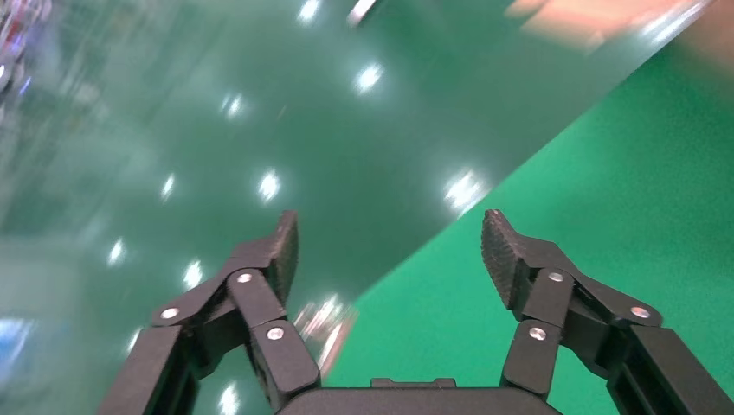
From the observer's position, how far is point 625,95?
11.34 inches

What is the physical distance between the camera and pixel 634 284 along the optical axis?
26.2 centimetres

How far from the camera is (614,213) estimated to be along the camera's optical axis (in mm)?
277

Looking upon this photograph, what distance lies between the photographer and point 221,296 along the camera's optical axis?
0.113 metres

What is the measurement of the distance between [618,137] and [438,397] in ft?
0.963

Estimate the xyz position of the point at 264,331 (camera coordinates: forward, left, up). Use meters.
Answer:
(0.091, 0.025, -0.029)

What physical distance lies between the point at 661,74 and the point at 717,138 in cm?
6.1

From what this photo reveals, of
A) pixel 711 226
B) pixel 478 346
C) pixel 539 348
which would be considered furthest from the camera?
pixel 478 346

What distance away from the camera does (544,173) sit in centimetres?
31.2

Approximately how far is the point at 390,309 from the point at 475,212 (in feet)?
0.416

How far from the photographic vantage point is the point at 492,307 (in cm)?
31.7

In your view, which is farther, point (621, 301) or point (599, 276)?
point (599, 276)

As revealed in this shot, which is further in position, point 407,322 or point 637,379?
point 407,322

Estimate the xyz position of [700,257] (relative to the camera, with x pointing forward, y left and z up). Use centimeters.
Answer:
(24.4, -21.7, -2.9)

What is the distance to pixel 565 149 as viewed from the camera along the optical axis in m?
0.306

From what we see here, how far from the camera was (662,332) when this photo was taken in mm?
92

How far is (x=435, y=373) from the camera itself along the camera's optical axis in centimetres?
33.7

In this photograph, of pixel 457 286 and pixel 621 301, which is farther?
pixel 457 286

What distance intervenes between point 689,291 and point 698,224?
0.045 metres

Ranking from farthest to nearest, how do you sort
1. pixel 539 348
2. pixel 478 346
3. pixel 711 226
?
pixel 478 346 → pixel 711 226 → pixel 539 348

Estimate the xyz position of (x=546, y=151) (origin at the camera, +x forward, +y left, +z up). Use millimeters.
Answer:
(315, -150, 51)

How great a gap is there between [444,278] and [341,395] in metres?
0.288

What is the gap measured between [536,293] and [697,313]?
0.709 feet
